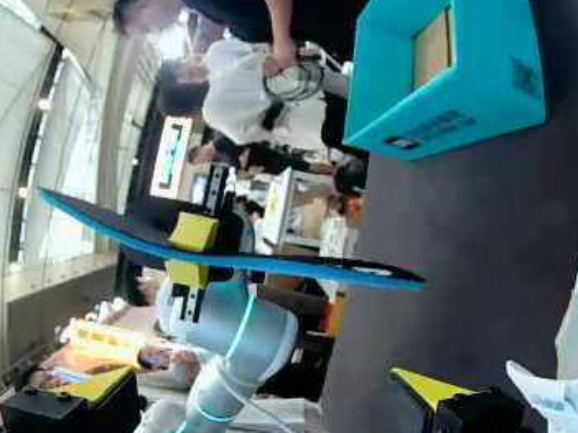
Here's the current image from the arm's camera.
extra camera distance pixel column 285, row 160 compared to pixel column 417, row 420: 3108 mm.
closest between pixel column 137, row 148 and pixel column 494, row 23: Pixel column 494, row 23.
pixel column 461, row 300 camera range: 425 mm.
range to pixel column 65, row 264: 5748 mm.
